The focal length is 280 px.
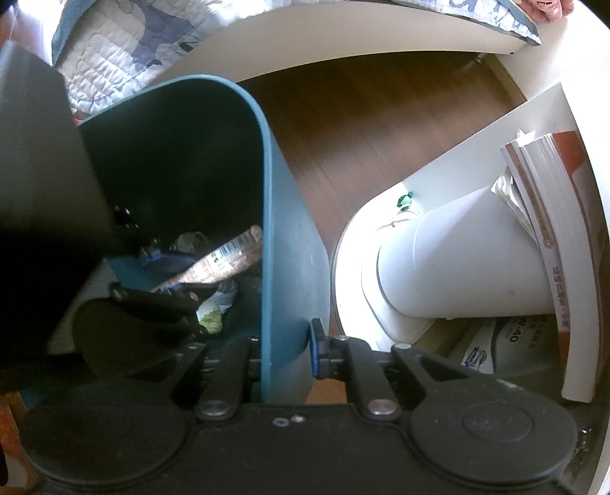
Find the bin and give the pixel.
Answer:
[289,266]

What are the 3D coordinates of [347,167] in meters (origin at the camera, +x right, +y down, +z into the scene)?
(0.087, -0.153, 0.427)

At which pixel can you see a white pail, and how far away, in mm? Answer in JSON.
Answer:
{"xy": [469, 262], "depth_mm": 253}

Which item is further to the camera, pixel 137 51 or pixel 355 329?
pixel 355 329

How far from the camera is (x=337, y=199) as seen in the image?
0.414m

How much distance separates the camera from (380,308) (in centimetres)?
40.1

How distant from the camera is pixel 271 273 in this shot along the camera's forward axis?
0.311 ft

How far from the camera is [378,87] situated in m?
0.484

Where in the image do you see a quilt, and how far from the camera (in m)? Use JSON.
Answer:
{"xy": [126, 45], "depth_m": 0.127}

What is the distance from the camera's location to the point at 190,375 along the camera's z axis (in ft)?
0.246

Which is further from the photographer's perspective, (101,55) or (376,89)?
(376,89)

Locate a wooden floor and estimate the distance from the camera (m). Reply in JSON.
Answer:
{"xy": [362, 126], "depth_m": 0.451}

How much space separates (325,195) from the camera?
0.407 m

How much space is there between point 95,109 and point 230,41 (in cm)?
12.6

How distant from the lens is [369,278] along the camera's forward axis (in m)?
0.402

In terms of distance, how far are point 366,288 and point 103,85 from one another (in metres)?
0.387

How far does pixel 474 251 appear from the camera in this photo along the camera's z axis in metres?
0.242

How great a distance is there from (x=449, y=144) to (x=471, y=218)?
0.405 meters

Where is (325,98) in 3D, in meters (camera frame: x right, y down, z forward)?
(0.059, -0.288, 0.436)

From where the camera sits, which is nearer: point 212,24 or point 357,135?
point 212,24

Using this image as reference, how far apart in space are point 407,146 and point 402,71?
242mm
